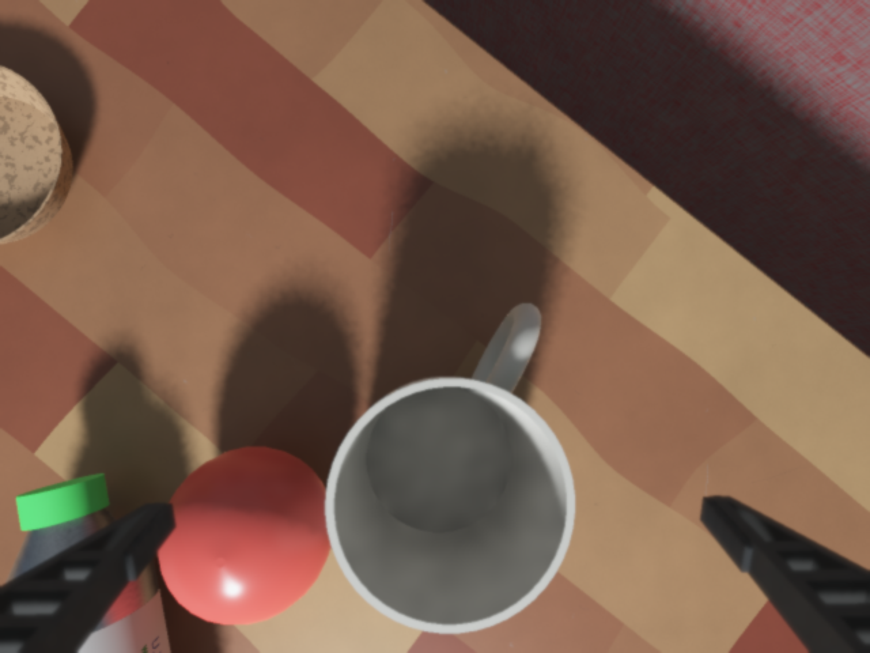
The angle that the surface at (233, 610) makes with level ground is 36 deg.
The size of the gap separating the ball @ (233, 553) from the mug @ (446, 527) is 0.009 metres.
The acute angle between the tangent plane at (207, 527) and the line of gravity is 67 deg.
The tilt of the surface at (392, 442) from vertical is 90 deg.
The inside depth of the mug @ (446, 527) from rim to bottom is 0.078 metres.
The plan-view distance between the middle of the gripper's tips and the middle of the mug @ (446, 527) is 0.020 metres.
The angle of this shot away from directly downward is 4 deg.
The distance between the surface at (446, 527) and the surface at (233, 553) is 0.100 metres.
